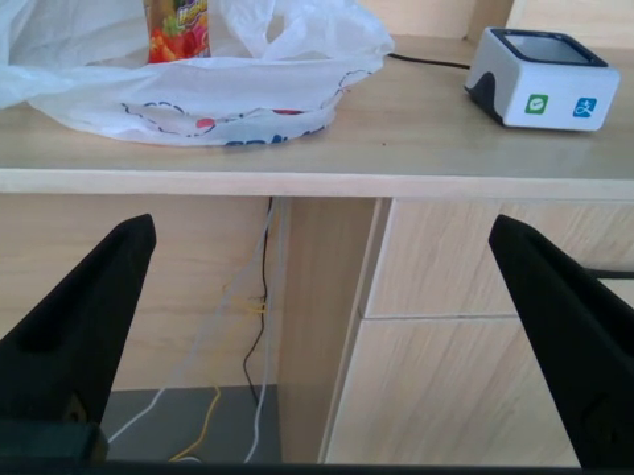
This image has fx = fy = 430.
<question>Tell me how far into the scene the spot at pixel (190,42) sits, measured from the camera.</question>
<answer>37.7cm</answer>
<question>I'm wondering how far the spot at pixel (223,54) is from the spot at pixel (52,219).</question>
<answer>60.5cm</answer>
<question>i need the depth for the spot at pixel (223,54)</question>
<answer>40.8cm</answer>
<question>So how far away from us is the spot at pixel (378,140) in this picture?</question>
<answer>35.5cm</answer>
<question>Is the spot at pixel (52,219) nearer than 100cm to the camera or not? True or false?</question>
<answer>True</answer>
